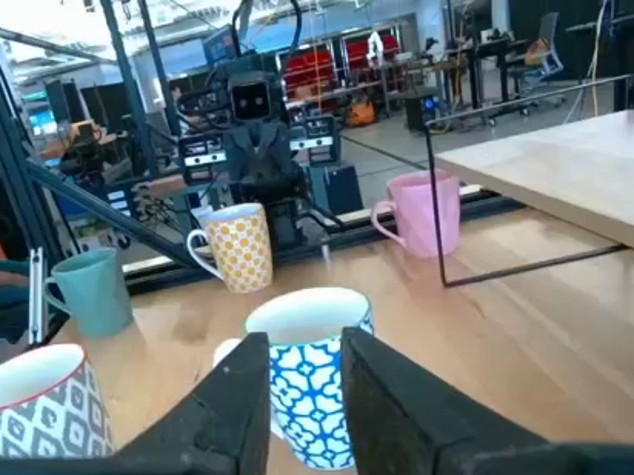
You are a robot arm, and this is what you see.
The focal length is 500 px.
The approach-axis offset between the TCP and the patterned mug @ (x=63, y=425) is 17.8 centimeters.
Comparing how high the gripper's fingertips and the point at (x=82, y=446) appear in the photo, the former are higher.
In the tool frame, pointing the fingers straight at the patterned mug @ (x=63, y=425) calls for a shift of 13.5 centimeters to the left and 15.1 centimeters down.
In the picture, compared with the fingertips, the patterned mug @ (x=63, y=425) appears lower.
